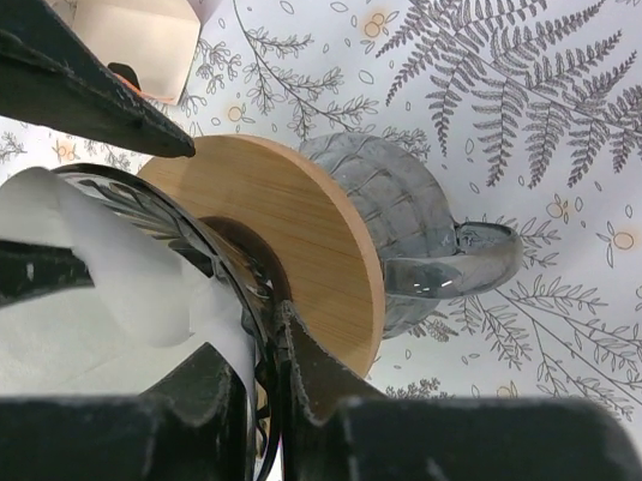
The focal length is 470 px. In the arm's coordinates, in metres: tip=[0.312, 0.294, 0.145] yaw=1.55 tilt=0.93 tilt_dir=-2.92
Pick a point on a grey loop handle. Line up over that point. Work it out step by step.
Grey loop handle: pixel (489, 258)
Where the gripper would land: (333, 289)
Offset right in the image ≈ 0.073 m
Offset up in the image ≈ 0.017 m
Image right, in the arm's axes = (cos(yaw), sin(yaw)) = (cos(1.55), sin(1.55)) = (0.021, 1.000)
Image up, in the arm's axes = (-sin(yaw), cos(yaw)) = (-1.000, 0.021)
Move = offset right × image right + offset up × image up = 0.073 × (0.021, 1.000) + 0.017 × (-1.000, 0.021) = (-0.015, 0.073) m
Target = tip + move = (0.312, 0.294) + (-0.015, 0.073) = (0.297, 0.367) m
Distance to move = √((-0.015)² + 0.073²) = 0.075 m
Lined up to begin with (within 0.02 m)? 0.075 ≥ 0.02, so no
